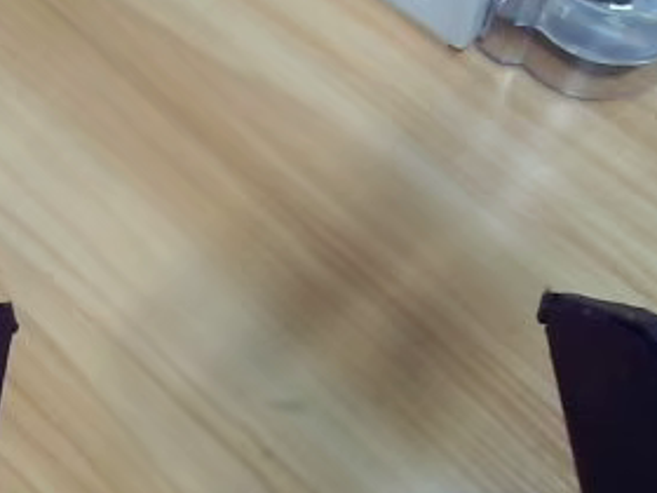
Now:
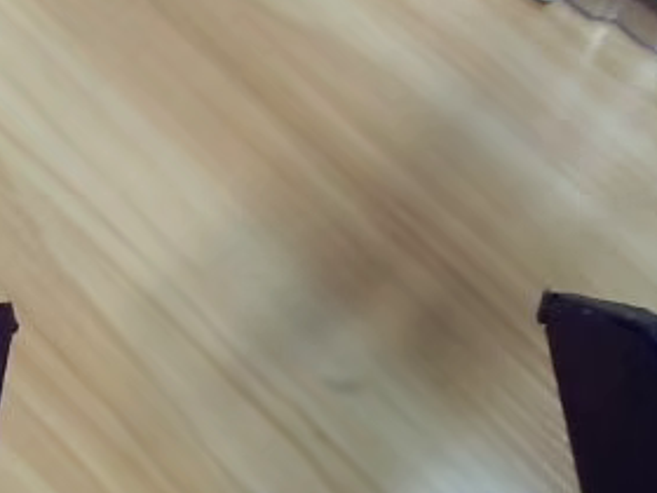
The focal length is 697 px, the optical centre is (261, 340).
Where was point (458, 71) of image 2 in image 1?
[385, 113]
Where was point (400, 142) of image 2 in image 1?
[335, 178]
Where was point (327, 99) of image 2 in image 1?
[266, 140]
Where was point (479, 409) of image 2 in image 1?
[417, 423]
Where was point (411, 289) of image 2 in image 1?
[350, 313]
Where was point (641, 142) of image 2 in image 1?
[552, 173]
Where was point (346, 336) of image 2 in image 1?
[291, 359]
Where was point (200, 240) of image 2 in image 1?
[151, 273]
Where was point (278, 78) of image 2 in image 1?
[220, 122]
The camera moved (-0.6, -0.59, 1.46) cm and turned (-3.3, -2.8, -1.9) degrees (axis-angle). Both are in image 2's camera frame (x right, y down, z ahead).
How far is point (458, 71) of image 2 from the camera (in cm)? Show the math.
Match in image 1: (385, 113)
Lens distortion: small
Without the rotation = (385, 113) rotated by (3.3, 2.8, 1.9) degrees = (432, 70)
Parallax in x = 432 - 458 = -26 px
Pixels from centre = 432 - 261 = 171 px
Depth = (focal length * move right - pixels from centre * move ahead) / parallax = (697 * (-0.6) - 171 * 1.46) / (-26) = (-418.2 - 249.66) / (-26) = -667.86 / (-26) = 25.7 cm
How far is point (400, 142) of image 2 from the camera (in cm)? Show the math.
Match in image 1: (335, 178)
Lens distortion: small
Without the rotation = (335, 178) rotated by (3.3, 2.8, 1.9) degrees = (377, 137)
Parallax in x = 377 - 400 = -23 px
Pixels from centre = 377 - 261 = 116 px
Depth = (focal length * move right - pixels from centre * move ahead) / parallax = (697 * (-0.6) - 116 * 1.46) / (-23) = (-418.2 - 169.36) / (-23) = -587.56 / (-23) = 25.5 cm
